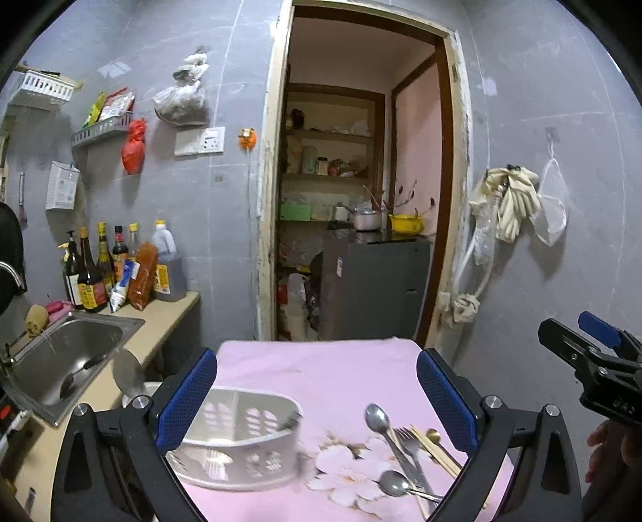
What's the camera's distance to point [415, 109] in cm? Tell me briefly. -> Estimated at 128.9 centimeters.
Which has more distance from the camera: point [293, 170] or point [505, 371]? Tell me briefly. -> Point [293, 170] sits farther back.
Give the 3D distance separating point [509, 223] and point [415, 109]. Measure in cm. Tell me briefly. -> approx 119.1 centimeters
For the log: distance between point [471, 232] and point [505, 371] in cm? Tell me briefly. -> Somewhere around 54.7 centimeters.
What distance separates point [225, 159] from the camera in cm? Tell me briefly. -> Estimated at 66.8 centimeters.
